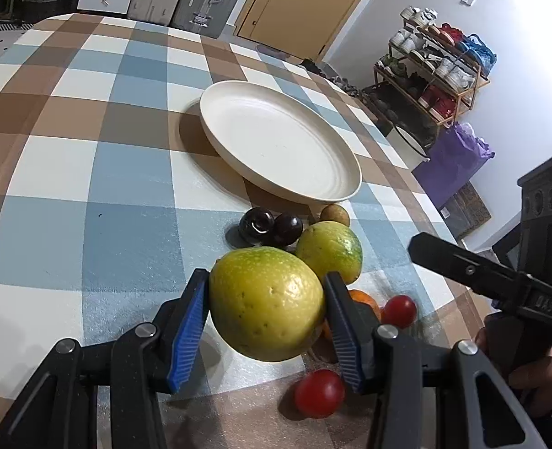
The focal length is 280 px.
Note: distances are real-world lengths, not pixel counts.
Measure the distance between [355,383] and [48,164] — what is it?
8.90 inches

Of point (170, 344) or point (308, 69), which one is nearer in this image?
point (170, 344)

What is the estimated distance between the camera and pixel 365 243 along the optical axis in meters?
0.284

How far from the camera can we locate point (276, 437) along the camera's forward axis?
13.0cm

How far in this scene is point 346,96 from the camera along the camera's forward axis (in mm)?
612

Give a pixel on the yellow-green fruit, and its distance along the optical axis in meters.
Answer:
[266, 301], 0.097 meters

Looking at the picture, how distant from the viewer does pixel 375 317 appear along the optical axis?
0.300 feet

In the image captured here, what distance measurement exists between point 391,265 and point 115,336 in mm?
264

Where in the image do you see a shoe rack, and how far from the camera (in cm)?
(434, 73), 123.9 cm

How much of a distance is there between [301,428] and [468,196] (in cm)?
164.0

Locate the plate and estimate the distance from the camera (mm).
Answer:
[278, 141], 315 mm

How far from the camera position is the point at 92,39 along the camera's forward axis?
274 mm

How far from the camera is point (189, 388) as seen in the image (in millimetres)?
128

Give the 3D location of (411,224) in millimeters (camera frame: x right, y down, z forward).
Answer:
(192, 3, 368)

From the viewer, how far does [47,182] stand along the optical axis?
0.484ft

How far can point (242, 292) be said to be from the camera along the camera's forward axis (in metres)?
0.099

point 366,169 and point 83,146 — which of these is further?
point 366,169

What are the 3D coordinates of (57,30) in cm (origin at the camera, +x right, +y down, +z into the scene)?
(-32.8, -28.3, 24.6)

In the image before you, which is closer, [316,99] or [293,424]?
[293,424]

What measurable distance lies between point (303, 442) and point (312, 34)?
9.045ft

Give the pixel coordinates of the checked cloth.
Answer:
(122,238)
